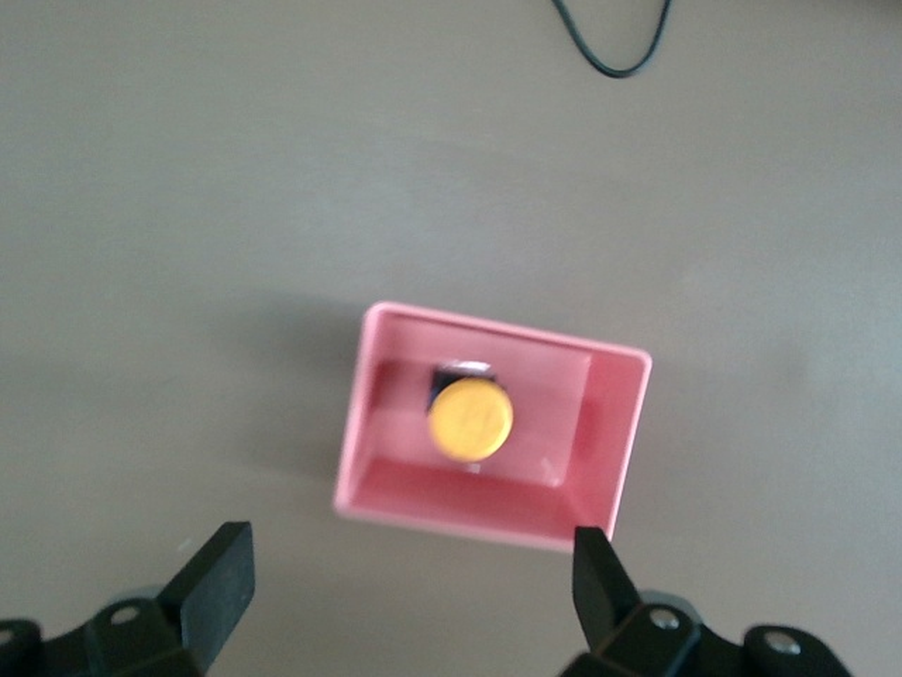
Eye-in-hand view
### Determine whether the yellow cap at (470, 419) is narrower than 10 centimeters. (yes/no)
yes

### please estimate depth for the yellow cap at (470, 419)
about 25.9 centimeters

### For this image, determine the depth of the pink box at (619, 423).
about 29.3 centimeters

